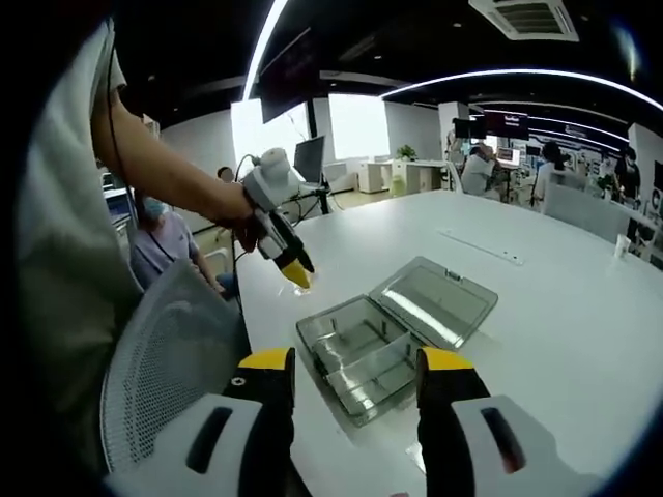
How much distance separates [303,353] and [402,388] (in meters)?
0.16

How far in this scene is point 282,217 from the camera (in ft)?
1.10

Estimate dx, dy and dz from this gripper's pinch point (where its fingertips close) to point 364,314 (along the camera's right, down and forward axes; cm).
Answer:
(1.2, 4.2, 20.9)

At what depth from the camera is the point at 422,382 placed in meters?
0.08

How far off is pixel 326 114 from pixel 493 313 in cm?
489.8

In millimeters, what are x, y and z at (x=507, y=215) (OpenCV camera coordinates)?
(669, -157, 742)

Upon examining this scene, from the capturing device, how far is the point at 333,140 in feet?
14.16

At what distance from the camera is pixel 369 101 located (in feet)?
13.96

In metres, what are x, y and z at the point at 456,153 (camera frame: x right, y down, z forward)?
(2.050, -1.900, 3.521)

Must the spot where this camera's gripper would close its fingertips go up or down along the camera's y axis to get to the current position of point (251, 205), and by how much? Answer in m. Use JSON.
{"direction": "up", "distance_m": 0.120}

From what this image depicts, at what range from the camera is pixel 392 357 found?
9.57 inches

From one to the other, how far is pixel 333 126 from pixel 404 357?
4899 mm

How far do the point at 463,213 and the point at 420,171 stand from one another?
3356 millimetres

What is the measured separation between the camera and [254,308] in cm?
39.7

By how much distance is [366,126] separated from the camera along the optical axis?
14.648 feet

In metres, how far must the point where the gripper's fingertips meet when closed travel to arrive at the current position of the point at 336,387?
0.13

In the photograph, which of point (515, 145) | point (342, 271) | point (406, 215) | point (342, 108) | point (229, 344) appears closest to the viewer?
point (229, 344)

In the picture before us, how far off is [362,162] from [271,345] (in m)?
4.93

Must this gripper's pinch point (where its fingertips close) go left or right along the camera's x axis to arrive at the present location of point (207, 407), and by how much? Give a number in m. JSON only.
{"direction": "left", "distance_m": 0.058}

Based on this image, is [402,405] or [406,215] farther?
[406,215]

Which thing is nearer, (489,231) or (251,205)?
(251,205)

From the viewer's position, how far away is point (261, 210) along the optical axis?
275 mm

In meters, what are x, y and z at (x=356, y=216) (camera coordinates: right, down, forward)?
(0.030, -0.143, 0.866)

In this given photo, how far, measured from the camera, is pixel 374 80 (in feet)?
11.39

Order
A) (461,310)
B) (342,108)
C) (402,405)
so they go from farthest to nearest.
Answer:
(342,108) → (461,310) → (402,405)

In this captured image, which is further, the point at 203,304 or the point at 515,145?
the point at 515,145

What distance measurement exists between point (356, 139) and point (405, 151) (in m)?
1.25
